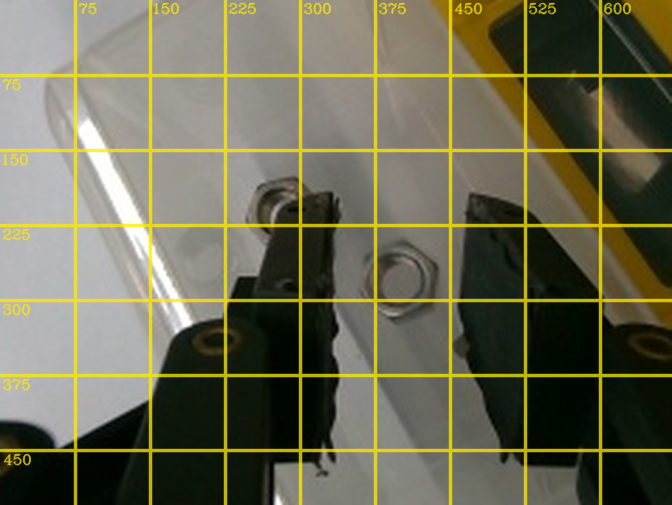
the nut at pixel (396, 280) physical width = 2.3 cm
